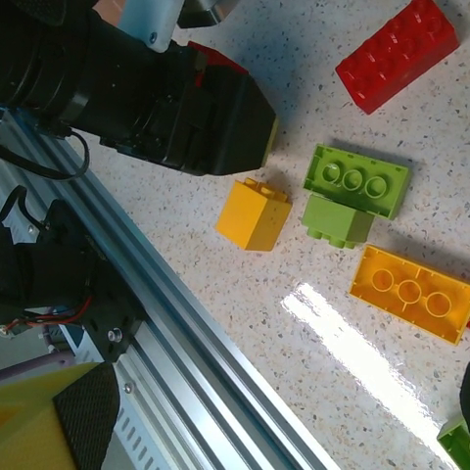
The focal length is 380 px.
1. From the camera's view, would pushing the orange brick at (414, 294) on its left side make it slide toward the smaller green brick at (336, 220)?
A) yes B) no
B)
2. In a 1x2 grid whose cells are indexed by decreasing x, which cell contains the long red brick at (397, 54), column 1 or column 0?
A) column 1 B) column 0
B)
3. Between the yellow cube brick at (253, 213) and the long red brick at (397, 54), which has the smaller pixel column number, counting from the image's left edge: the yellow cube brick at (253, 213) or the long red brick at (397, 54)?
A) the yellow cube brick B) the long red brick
A)
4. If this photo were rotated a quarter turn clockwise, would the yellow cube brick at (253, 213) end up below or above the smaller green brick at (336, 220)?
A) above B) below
A)
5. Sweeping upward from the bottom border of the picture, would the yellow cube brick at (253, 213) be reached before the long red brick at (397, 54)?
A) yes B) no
A)
